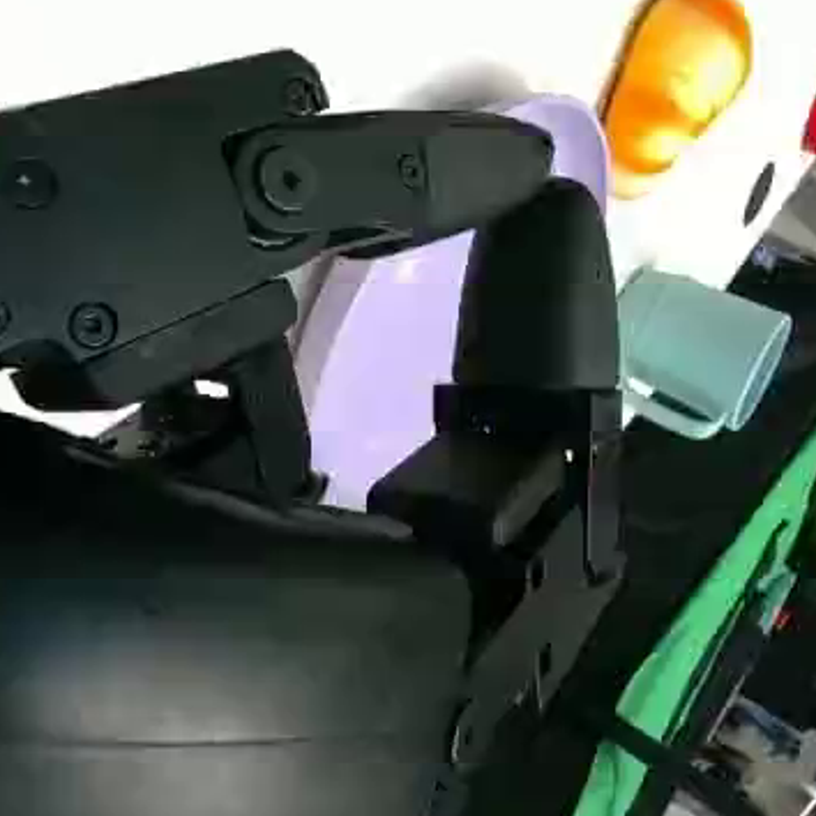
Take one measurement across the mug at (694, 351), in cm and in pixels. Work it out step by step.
True size ≈ 9.4 cm
Edges: (674, 432), (711, 287)
Apparent size = √((711 − 674)² + (432 − 287)²) = 150 px
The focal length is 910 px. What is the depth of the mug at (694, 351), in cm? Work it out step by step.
Distance from the camera = focal length × true size / apparent size = 910 × 9.4 / 150 = 57.0 cm
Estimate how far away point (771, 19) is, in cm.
58.1
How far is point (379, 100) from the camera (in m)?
0.281
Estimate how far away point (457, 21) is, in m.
0.297
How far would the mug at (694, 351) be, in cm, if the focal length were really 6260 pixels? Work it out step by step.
Distance from the camera = focal length × true size / apparent size = 6260 × 9.4 / 150 = 392.3 cm
